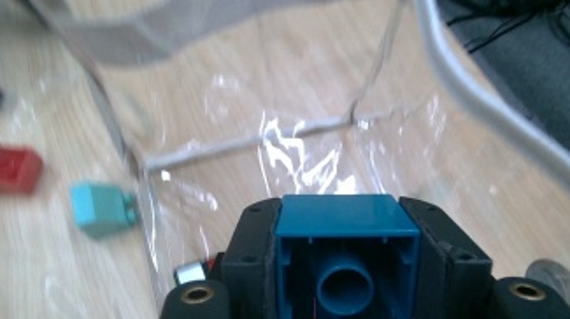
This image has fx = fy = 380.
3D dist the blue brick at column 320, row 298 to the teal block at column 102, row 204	236 millimetres
